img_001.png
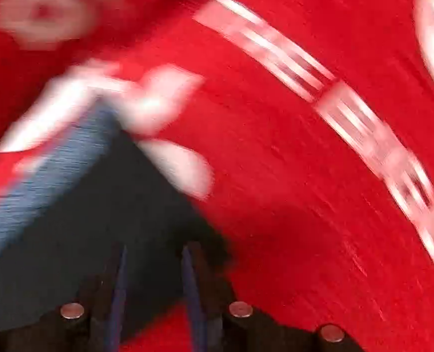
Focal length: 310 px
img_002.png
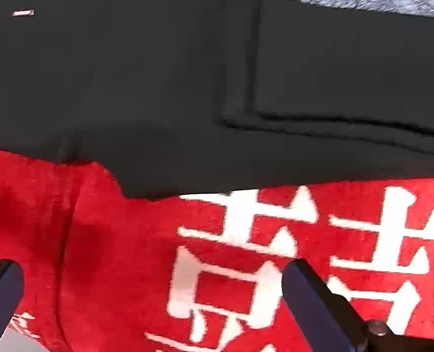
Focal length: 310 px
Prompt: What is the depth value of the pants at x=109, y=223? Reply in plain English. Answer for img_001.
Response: The scene depth at the pants at x=109, y=223 is 20.5 cm.

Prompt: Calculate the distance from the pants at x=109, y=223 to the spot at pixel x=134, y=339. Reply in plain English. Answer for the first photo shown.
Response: The distance separating the pants at x=109, y=223 and the spot at pixel x=134, y=339 is roughly 8.4 cm.

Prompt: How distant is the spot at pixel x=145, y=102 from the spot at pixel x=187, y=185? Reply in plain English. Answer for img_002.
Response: Straight-line distance, the spot at pixel x=187, y=185 to the spot at pixel x=145, y=102: 6.6 cm.

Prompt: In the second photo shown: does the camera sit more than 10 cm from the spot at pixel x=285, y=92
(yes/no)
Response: yes

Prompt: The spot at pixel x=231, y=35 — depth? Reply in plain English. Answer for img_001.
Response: The spot at pixel x=231, y=35 has a depth from the camera of 22.2 cm.

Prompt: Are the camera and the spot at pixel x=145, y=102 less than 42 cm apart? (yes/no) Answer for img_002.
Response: yes

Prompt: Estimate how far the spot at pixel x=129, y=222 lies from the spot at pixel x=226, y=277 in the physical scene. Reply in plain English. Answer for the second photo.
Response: The spot at pixel x=129, y=222 lies at a distance from the spot at pixel x=226, y=277 of about 8.1 cm.

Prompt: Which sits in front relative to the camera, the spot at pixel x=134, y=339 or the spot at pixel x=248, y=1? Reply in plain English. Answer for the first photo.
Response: From the camera's viewpoint, the closer of the spot at pixel x=134, y=339 and the spot at pixel x=248, y=1 is the spot at pixel x=134, y=339.

